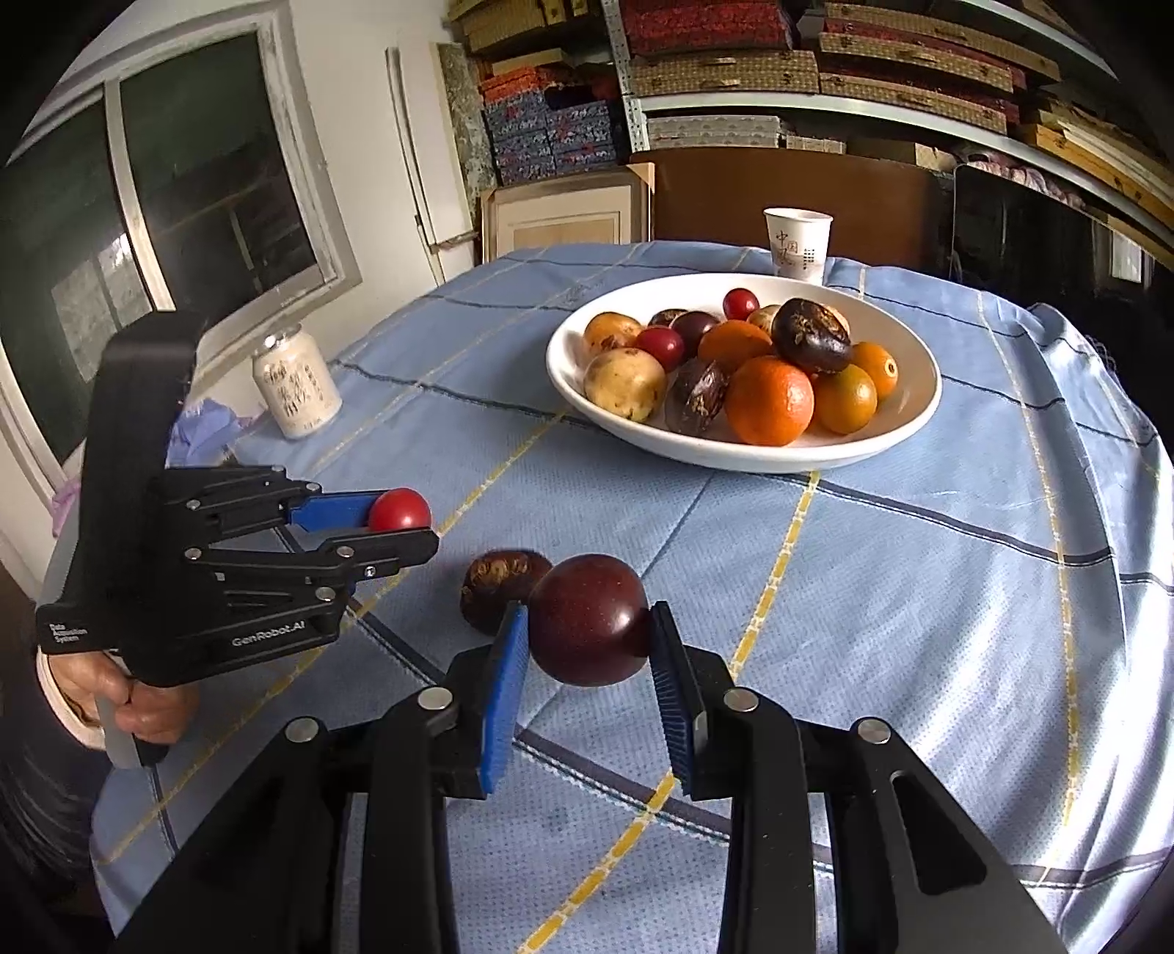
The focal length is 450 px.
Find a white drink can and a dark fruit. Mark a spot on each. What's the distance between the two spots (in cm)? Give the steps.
White drink can: at (291, 376), depth ~ 30.1 cm
Dark fruit: at (588, 607), depth ~ 11.9 cm
Offset in the image plane ~ 27.7 cm
Depth offset = 30.1 - 11.9 = 18.2 cm
Total distance = sqrt(offset in the image plane**2 + depth offset**2) = sqrt(27.7**2 + 18.2**2) = 33.1 cm
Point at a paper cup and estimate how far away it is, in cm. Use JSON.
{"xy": [797, 233], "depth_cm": 35.2}
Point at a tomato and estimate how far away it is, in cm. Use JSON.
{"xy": [401, 508], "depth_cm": 20.0}
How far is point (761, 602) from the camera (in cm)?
16.7
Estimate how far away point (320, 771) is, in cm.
5.4
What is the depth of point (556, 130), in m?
1.160
